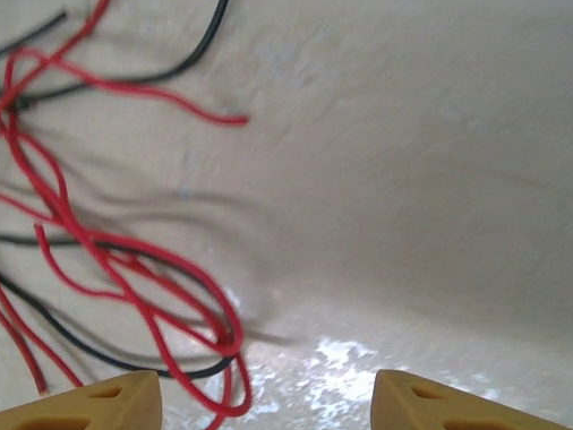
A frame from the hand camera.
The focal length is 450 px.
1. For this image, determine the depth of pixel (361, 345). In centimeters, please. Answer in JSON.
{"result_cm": 15}
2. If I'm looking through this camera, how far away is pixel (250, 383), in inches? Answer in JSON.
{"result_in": 7}
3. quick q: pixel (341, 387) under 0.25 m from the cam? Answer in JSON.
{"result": true}
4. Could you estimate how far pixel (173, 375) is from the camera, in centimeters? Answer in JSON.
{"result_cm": 17}
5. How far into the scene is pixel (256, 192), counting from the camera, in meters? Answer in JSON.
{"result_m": 0.16}
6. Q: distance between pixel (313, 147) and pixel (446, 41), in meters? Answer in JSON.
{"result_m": 0.05}
